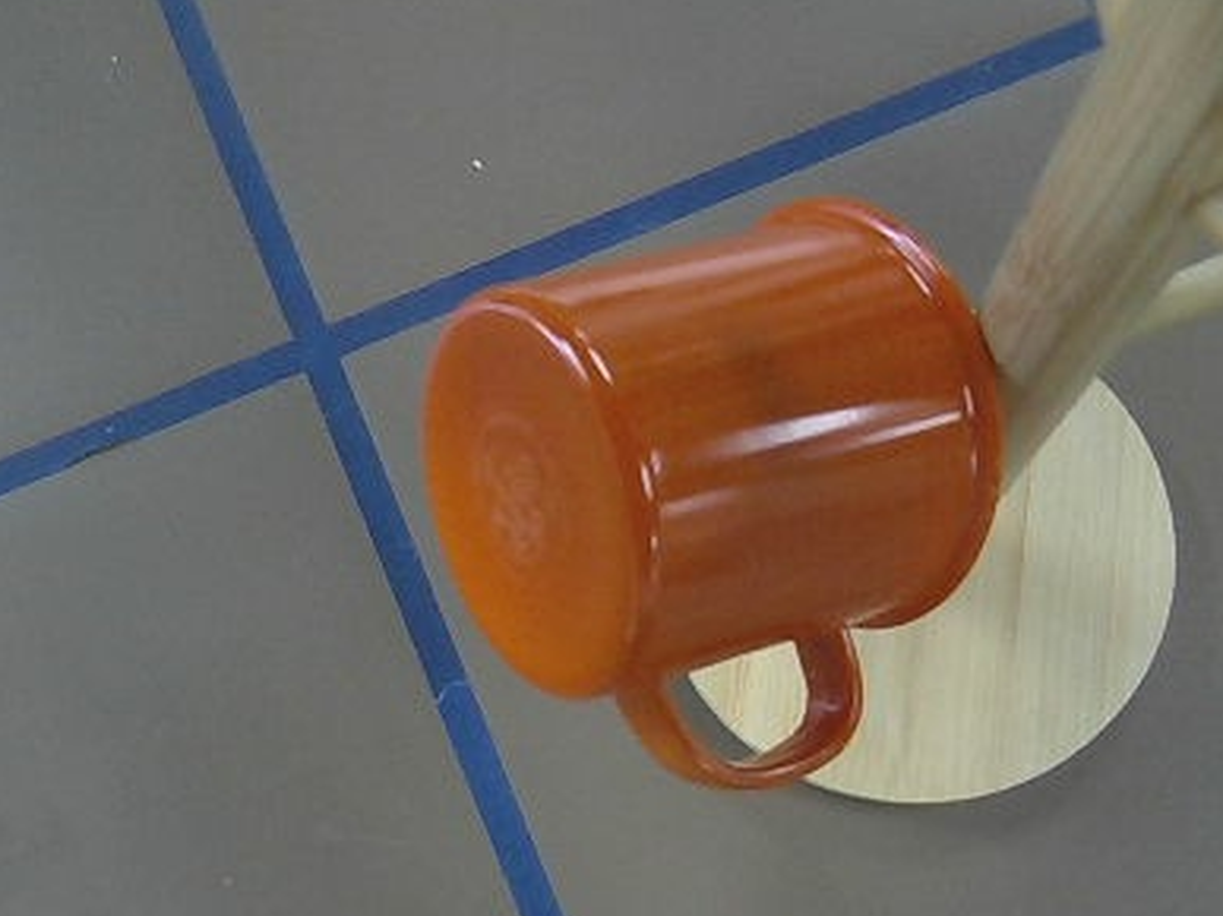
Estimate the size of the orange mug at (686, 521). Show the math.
Real size: about 9.2 cm
Edges: (460, 585), (998, 434)
Apparent size = sqrt((998 - 460)^2 + (585 - 434)^2) = 559 px
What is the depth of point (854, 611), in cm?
24.0
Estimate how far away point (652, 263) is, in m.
0.23
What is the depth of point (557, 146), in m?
0.41
